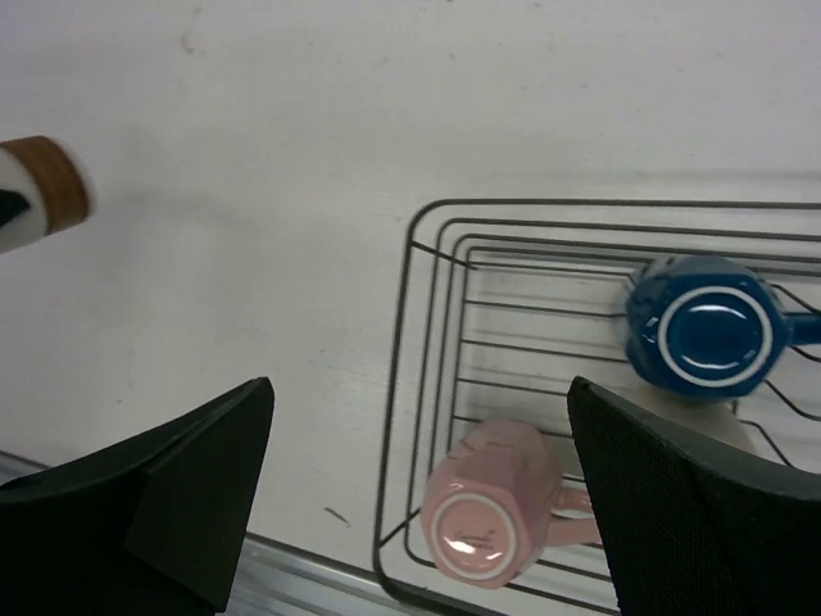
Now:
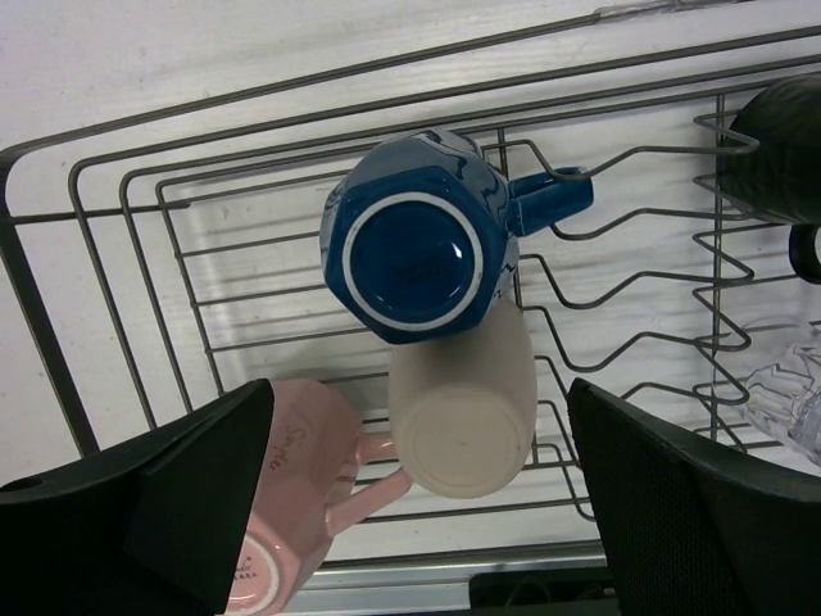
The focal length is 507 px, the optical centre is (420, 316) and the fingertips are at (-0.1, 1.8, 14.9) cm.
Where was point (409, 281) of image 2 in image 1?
[708, 348]
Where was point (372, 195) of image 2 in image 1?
[695, 283]
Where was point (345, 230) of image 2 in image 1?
[669, 301]
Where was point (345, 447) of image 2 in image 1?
[555, 488]
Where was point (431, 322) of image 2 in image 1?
[716, 382]
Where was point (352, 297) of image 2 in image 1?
[658, 348]
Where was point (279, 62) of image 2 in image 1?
[584, 187]
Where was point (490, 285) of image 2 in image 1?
[767, 367]
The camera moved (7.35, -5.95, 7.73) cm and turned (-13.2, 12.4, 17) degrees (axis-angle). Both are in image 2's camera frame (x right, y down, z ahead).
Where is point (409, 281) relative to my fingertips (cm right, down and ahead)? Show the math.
In image 1: (708, 348)
Lens distortion: small
Without the rotation = (708, 348) rotated by (13.2, -12.4, -17) degrees = (564, 169)
Parallax in x = 564 - 409 = 155 px
Pixels from centre = 564 - 420 = 144 px
Depth = (focal length * move right - pixels from centre * move ahead) / parallax = (507 * 7.35 - 144 * 7.73) / 155 = (3726.45 - 1113.12) / 155 = 2613.33 / 155 = 16.9 cm
Right of the camera = (x - centre x) * depth / focal length = (409 - 420) * 16.9 / 507 = -0.4 cm
Down from the camera = (y - centre y) * depth / focal length = (281 - 316) * 16.9 / 507 = -1.2 cm
Offset = (right, down, depth) - fingertips = (-0.4, -1.2, 16.9) - (-0.1, 1.8, 14.9) = (-0.3, -3.0, 2.0) cm
Would the fingertips close on that exact spot? no
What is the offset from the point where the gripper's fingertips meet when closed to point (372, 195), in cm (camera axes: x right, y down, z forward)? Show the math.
In image 1: (695, 283)
Lens distortion: small
Without the rotation = (695, 283) rotated by (13.2, -12.4, -17) degrees = (541, 108)
Parallax in x = 541 - 372 = 169 px
Pixels from centre = 541 - 420 = 121 px
Depth = (focal length * move right - pixels from centre * move ahead) / parallax = (507 * 7.35 - 121 * 7.73) / 169 = (3726.45 - 935.33) / 169 = 2791.12 / 169 = 16.5 cm
Right of the camera = (x - centre x) * depth / focal length = (372 - 420) * 16.5 / 507 = -1.6 cm
Down from the camera = (y - centre y) * depth / focal length = (195 - 316) * 16.5 / 507 = -3.9 cm
Offset = (right, down, depth) - fingertips = (-1.6, -3.9, 16.5) - (-0.1, 1.8, 14.9) = (-1.5, -5.7, 1.6) cm
Would the fingertips close on that exact spot? no
